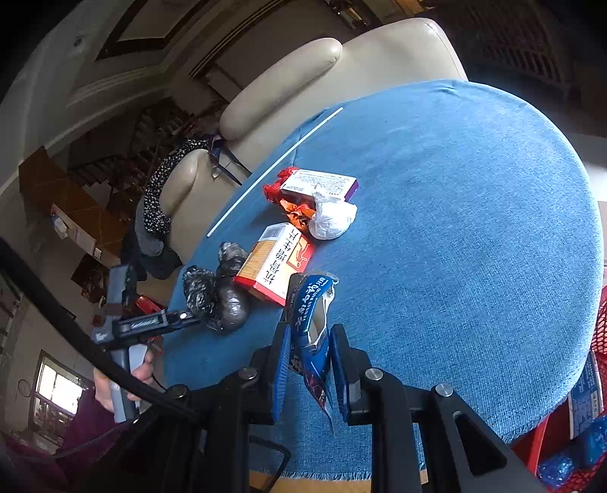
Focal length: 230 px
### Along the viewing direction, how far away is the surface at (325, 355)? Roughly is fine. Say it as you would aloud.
four inches

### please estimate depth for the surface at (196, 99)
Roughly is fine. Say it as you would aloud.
one hundred thirty-eight inches

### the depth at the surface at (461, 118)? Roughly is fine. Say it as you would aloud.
nine inches

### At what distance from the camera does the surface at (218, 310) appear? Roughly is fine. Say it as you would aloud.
ten inches

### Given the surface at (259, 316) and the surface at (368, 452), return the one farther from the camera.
the surface at (259, 316)

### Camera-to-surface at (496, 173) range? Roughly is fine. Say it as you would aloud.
six inches

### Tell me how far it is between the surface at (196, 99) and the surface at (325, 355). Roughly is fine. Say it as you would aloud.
two hundred thirteen inches

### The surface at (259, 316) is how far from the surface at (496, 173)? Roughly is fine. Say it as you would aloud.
twelve inches

